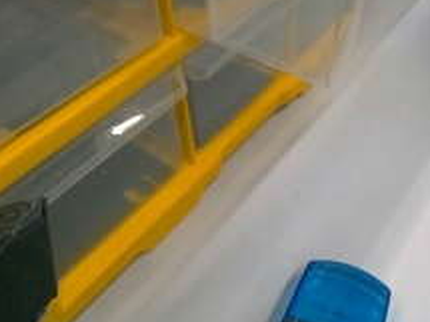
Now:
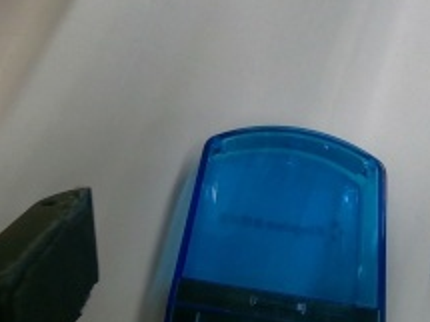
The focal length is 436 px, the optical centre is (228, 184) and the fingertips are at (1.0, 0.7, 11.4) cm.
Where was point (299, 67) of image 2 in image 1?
[359, 240]
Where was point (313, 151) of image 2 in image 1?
[360, 281]
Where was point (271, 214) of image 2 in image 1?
[333, 301]
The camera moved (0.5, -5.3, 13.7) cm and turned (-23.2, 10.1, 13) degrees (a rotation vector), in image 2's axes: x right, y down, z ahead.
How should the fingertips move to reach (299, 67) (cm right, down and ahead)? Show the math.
In image 1: (359, 240)
Lens distortion: small, but the shift is too small to rely on once the turn is undone
Depth by eye ≈ 14.4 cm
Right of the camera = (x − centre x) × depth / focal length = (299 − 228) × 14.4 / 436 = 2.3 cm
Down from the camera = (y − centre y) × depth / focal length = (67 − 184) × 14.4 / 436 = -3.9 cm
Offset = (right, down, depth) − fingertips = (2.3, -3.9, 14.4) − (1.0, 0.7, 11.4) = (1.3, -4.6, 3.0) cm
Between the fingers? no
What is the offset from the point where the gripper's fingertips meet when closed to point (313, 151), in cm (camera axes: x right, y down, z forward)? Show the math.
In image 1: (360, 281)
Lens distortion: small
Corrected for the turn = (360, 281) rotated by (23.2, -10.1, -13) degrees = (277, 80)
Disparity in y = 80 − 151 = -71 px
Pixels from centre = 80 − 184 = -104 px
Depth = (focal length × move down − pixels from centre × move ahead) / disparity = (436 × (-5.3) − (-104) × 13.7) / (-71) = (-2310.8 − (-1424.8)) / (-71) = -886 / (-71) = 12.5 cm
Right of the camera = (x − centre x) × depth / focal length = (313 − 228) × 12.5 / 436 = 2.4 cm
Down from the camera = (y − centre y) × depth / focal length = (151 − 184) × 12.5 / 436 = -0.9 cm
Offset = (right, down, depth) − fingertips = (2.4, -0.9, 12.5) − (1.0, 0.7, 11.4) = (1.4, -1.6, 1.1) cm
Between the fingers? no
